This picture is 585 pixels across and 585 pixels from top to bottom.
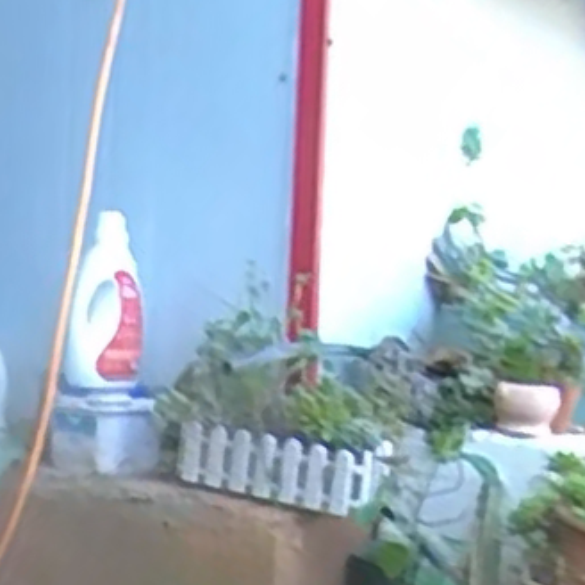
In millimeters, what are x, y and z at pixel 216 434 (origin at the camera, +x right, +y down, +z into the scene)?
(-110, 205, 1570)

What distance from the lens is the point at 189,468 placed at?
62.40 inches

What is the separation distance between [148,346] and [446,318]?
67.6 centimetres

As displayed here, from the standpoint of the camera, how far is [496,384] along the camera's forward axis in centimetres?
170.5

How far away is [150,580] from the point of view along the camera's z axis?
158.0cm

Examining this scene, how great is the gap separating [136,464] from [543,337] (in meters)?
0.691

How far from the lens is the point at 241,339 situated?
1.655 metres

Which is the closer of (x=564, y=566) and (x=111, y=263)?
(x=564, y=566)

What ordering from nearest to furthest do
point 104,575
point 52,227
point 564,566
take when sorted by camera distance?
point 564,566, point 104,575, point 52,227

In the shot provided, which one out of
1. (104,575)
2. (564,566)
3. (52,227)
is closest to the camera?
(564,566)

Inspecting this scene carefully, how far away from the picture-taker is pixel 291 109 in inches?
65.26

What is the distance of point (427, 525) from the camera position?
1.496 m

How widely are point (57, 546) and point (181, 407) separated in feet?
0.963

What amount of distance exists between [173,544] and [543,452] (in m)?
0.574

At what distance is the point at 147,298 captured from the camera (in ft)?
5.980

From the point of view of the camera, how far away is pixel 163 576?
157.3 centimetres

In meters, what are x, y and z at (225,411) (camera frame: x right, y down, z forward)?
(-0.098, 0.174, 1.597)

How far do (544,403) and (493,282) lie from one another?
44.3 centimetres

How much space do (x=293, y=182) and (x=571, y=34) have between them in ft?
1.593

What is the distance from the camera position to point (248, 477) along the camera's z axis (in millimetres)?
1543

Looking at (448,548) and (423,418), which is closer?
(448,548)

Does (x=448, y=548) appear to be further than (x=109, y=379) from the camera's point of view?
No

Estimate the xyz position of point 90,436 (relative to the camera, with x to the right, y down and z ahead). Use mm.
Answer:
(-316, 223, 1683)
